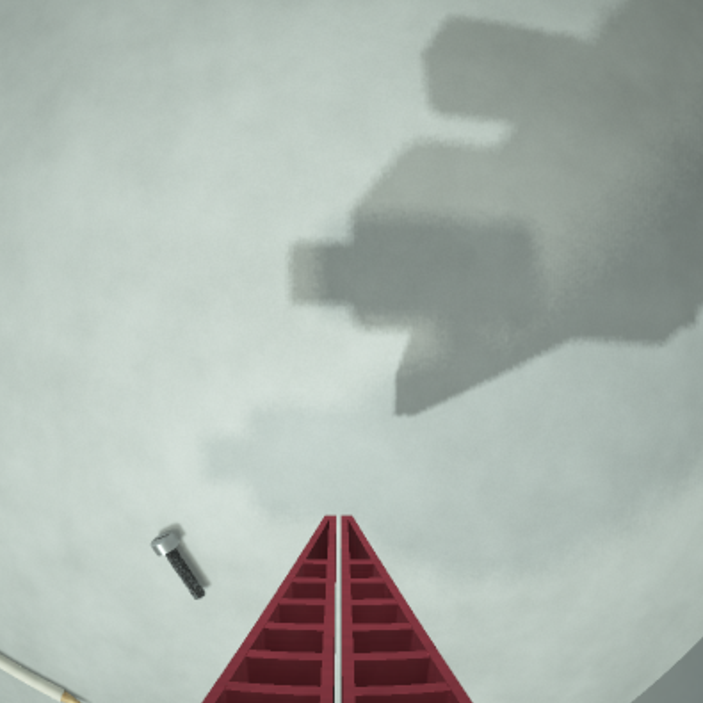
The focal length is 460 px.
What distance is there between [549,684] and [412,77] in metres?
0.282

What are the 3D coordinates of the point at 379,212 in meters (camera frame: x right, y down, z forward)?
(0.010, -0.047, 0.153)

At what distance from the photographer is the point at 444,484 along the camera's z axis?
6.49 inches

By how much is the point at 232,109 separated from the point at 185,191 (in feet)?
0.113

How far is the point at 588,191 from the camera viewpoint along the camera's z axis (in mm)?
150

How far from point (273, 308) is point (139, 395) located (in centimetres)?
6.2

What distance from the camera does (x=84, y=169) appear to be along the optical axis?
15.1 cm

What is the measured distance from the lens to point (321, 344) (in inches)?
6.25

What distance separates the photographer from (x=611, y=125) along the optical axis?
14.6cm

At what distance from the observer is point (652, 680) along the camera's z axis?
0.180m

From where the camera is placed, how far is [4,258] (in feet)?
0.511

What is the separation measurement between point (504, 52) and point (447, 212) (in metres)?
0.071

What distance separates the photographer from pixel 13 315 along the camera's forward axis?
15.9 centimetres

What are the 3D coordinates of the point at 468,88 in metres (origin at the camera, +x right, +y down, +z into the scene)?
(0.043, -0.096, 0.146)
